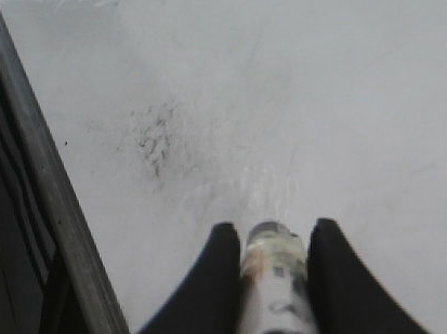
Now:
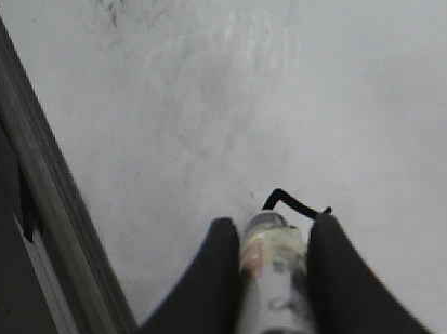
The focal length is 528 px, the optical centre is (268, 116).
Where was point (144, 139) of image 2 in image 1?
[177, 265]
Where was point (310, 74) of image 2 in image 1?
[305, 211]
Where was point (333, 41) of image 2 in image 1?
[322, 187]
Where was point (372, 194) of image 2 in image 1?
hidden
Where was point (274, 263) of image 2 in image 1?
moved
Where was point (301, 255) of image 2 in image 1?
on the gripper
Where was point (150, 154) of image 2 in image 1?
[182, 276]
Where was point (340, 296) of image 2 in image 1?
on the gripper
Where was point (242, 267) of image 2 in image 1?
on the gripper
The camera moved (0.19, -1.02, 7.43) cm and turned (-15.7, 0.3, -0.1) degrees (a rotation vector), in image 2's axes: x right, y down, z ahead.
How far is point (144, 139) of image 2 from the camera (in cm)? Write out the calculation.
Same point in image 1: (177, 265)
Lens distortion: small
With the camera's turn undone = (177, 265) rotated by (15.7, -0.3, 0.1) degrees = (177, 116)
Disparity in x = 177 - 144 = 33 px
Pixels from centre = 177 - 268 = -91 px
Depth = (focal length * move right - pixels from centre * move ahead) / disparity = (528 * 0.19 - (-91) * 7.43) / 33 = (100.32 - (-676.13)) / 33 = 776.45 / 33 = 23.5 cm
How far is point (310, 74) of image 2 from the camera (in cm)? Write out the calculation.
Same point in image 1: (305, 211)
Lens distortion: small
With the camera's turn undone = (305, 211) rotated by (15.7, -0.3, 0.1) degrees = (302, 65)
Disparity in y = 65 - 74 = -9 px, too small to triangulate
Depth ~ 20.6 cm
